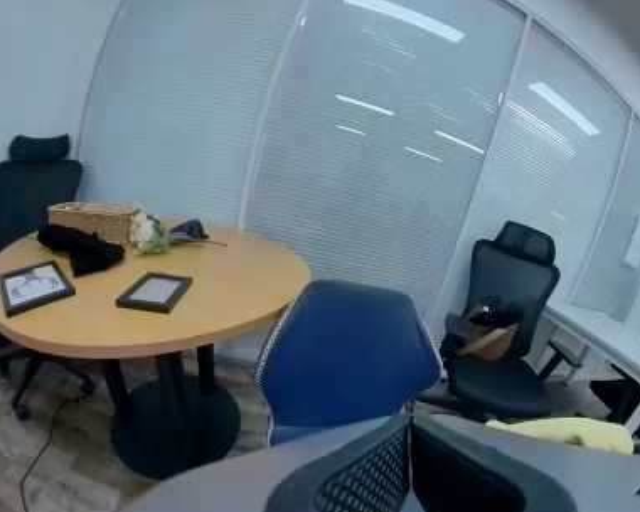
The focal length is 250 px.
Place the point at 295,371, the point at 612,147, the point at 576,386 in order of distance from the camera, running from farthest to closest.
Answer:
the point at 576,386
the point at 612,147
the point at 295,371

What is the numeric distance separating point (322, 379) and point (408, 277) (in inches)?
33.87

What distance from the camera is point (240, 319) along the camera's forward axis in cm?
50.3

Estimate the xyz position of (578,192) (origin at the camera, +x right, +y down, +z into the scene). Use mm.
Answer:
(1553, -481, 1054)

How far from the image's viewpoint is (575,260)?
3.796ft

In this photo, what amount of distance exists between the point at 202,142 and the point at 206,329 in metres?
1.030

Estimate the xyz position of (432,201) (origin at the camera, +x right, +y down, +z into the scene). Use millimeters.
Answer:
(532, -285, 1162)

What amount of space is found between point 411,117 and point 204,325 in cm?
116.1

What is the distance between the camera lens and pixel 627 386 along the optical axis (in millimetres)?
523

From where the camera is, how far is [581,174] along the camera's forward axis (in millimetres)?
1023

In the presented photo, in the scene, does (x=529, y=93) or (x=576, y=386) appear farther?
(x=576, y=386)

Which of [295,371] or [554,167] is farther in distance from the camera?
[554,167]

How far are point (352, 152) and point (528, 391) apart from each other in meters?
1.336

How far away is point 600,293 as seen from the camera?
46.69 inches

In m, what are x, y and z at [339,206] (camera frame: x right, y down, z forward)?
(0.084, -0.232, 1.201)

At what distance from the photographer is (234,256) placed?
0.858m

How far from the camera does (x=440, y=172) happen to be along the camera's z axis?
1.127 metres

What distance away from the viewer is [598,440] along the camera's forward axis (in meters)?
0.077

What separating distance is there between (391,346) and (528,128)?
54.37 inches

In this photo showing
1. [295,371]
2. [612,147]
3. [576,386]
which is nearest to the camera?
[295,371]

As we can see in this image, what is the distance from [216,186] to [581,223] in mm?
2143

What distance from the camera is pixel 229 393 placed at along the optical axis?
3.868ft

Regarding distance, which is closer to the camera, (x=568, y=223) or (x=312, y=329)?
(x=312, y=329)
